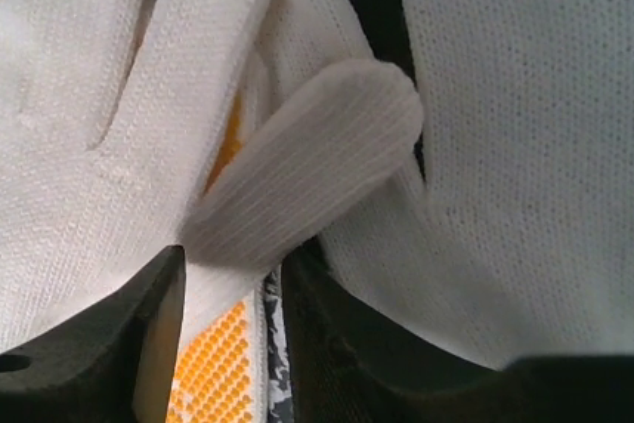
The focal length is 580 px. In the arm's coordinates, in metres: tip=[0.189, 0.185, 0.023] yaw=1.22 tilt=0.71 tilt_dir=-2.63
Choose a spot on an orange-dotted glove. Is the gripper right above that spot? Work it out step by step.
Orange-dotted glove: at (215, 391)
Spot straight below the gripper: (233, 260)
Offset right in the picture ≈ -0.012 m
Offset up in the picture ≈ -0.055 m
Picture right, in the arm's axes = (cos(yaw), sin(yaw)) = (cos(1.22), sin(1.22)) = (0.344, 0.939)
Picture up, in the arm's axes = (-sin(yaw), cos(yaw)) = (-0.939, 0.344)
Move = offset right × picture right + offset up × picture up = -0.012 × (0.344, 0.939) + (-0.055) × (-0.939, 0.344) = (0.048, -0.030) m
Goal = tip + move = (0.189, 0.185) + (0.048, -0.030) = (0.237, 0.155) m
Length of the move = √(0.048² + (-0.030)²) = 0.057 m
Lined up (within 0.02 m)? 0.057 ≥ 0.02, so no
